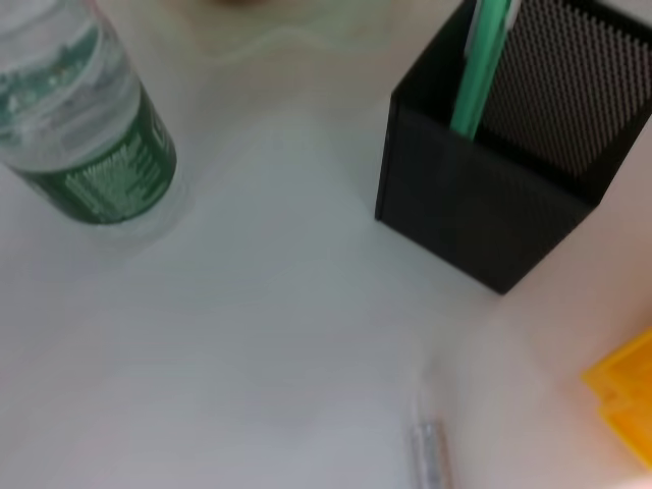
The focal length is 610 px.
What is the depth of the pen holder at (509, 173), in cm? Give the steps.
True size ≈ 7.5 cm
Edges: (414, 63), (610, 181)
Apparent size = √((610 − 414)² + (181 − 63)²) = 229 px
Depth = focal length × true size ÷ apparent size = 610 × 7.5 ÷ 229 = 20.0 cm
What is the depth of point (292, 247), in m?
0.293
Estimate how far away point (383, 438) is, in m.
0.262
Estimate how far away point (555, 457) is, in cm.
25.9
